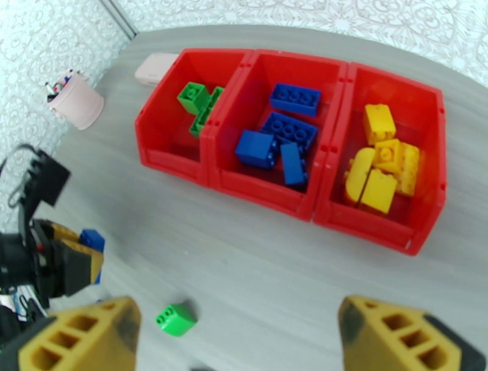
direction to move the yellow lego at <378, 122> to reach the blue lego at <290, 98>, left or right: left
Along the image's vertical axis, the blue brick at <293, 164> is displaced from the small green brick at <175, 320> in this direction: up.
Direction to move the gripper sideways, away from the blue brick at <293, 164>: left.
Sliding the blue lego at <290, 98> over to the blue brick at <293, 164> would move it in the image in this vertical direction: down.
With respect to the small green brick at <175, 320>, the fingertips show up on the right side of the frame.
